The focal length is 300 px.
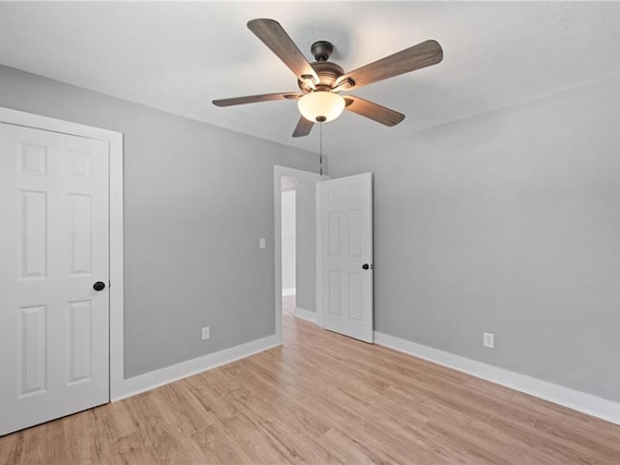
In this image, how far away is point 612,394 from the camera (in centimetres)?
213

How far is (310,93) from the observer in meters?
1.59

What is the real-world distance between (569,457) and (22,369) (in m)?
3.44

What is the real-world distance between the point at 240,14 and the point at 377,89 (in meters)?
1.15

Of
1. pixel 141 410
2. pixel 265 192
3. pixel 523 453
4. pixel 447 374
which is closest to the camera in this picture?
pixel 523 453

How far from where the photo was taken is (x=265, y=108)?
8.38 feet

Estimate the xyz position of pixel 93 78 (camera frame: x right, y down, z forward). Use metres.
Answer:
(-1.52, -1.08, 2.05)

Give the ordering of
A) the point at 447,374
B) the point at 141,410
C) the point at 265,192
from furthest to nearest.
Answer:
1. the point at 265,192
2. the point at 447,374
3. the point at 141,410

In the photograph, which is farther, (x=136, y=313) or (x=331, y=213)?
(x=331, y=213)

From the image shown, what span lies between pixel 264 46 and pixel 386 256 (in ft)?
8.16

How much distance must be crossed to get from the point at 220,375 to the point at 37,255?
1710 millimetres

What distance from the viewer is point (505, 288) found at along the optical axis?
8.56ft

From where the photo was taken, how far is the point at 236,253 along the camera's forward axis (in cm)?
306

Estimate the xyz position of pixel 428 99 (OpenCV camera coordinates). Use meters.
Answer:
(0.97, -1.08, 2.45)

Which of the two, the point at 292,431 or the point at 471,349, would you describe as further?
the point at 471,349

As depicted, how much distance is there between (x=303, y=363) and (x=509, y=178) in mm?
2529

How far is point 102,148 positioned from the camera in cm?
223

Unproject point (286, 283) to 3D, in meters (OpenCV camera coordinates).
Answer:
(-0.53, 1.13, 6.53)

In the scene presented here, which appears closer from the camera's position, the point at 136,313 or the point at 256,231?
the point at 136,313

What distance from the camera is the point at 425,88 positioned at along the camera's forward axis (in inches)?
89.1

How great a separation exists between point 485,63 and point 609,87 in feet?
3.23

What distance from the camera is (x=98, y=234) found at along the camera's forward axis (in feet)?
7.23

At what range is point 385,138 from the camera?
340 centimetres
